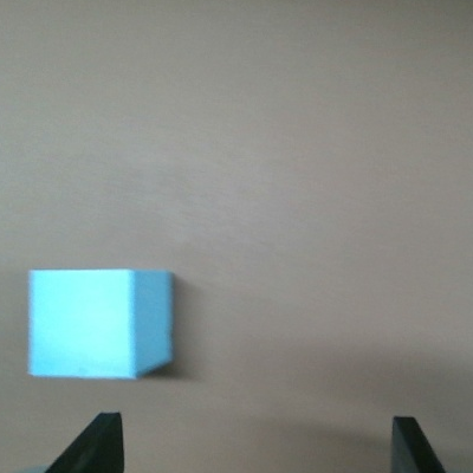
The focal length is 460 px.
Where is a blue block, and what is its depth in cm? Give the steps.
Pixel: (101, 324)
Edges: (30, 324), (170, 324)
Apparent span = 170 − 30 = 140 px
True span ≈ 8.2 cm
Distance from the camera = focal length × true span / apparent span = 460 × 8.2 / 140 = 26.9 cm
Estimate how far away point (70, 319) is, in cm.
25.1
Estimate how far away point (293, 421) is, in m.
0.301
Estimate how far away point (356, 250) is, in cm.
30.3
